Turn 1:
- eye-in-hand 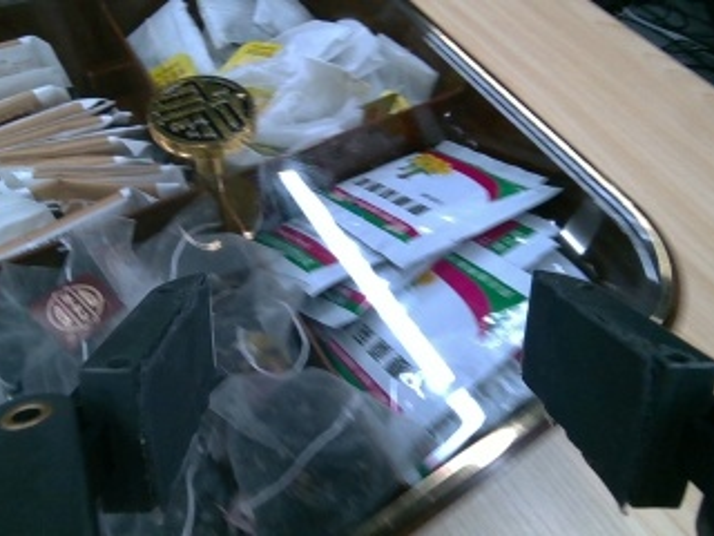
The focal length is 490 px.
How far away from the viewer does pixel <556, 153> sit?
Approx. 19.8 cm
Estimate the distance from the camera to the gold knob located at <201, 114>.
Approx. 14.4 cm
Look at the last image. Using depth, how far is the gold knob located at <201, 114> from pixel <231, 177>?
Approx. 3.2 cm
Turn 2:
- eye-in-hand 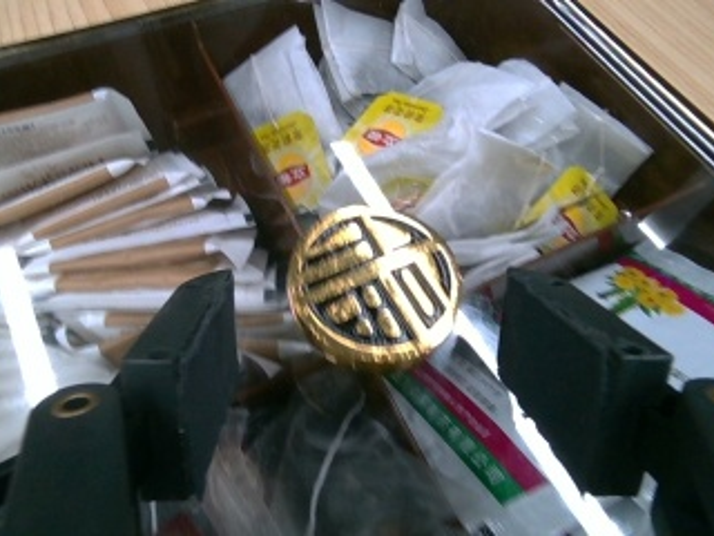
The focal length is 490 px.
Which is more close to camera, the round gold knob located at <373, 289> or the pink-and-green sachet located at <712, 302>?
The round gold knob
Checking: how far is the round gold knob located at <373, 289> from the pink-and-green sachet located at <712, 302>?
Approx. 11.8 cm
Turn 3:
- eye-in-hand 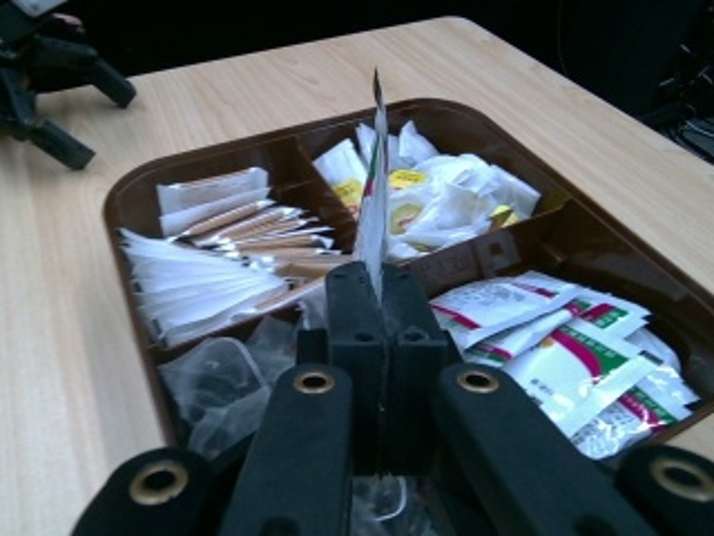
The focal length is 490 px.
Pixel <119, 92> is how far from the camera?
Approx. 41.7 cm
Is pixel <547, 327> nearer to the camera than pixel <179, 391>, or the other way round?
Pixel <179, 391>
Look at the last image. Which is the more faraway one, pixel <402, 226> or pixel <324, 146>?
Pixel <324, 146>
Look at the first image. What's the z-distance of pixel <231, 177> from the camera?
Approx. 17.4 cm
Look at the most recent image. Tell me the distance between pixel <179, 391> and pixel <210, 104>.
Approx. 32.7 cm
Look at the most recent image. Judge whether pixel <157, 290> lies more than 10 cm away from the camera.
Yes
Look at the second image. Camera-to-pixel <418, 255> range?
Approx. 9.3 cm
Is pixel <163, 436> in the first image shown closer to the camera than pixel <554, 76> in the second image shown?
Yes
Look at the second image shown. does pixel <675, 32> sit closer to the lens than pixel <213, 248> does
No
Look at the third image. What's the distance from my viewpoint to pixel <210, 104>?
Approx. 44.4 cm
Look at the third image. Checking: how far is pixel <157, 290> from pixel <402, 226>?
Approx. 14.0 cm
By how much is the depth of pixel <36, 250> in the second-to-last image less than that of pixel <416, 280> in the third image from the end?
4.2 cm
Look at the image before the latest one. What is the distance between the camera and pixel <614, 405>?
Approx. 6.9 cm
